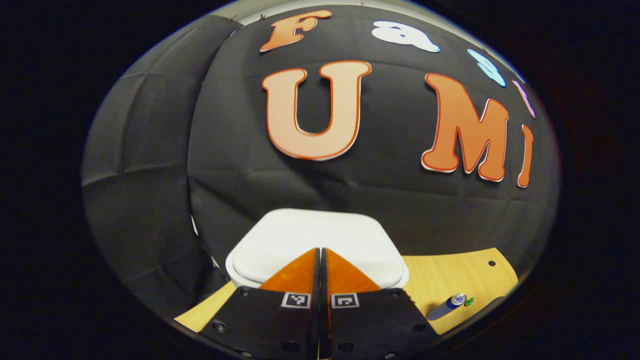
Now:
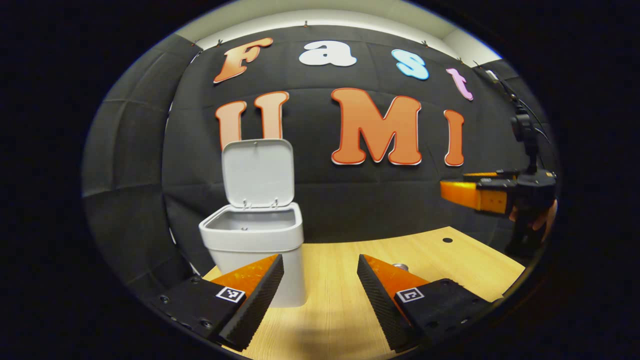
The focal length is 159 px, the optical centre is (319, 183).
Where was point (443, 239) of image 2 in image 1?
[488, 261]
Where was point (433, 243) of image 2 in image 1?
[480, 265]
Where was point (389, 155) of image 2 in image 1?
[479, 167]
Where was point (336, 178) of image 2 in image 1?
[419, 185]
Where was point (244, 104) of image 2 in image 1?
[304, 72]
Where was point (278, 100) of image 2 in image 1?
[357, 72]
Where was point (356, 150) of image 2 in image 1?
[450, 154]
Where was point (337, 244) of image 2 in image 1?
hidden
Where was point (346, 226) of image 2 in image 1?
[411, 242]
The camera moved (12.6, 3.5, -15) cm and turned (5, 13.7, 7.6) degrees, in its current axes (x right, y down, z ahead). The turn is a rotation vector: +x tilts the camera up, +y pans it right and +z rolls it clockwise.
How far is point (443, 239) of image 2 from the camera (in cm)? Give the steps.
In image 1: (488, 261)
Lens distortion: too large to triangulate
Estimated depth: about 55.2 cm
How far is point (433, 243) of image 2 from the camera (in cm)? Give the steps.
In image 1: (480, 265)
Lens distortion: too large to triangulate
Estimated depth: about 54.4 cm
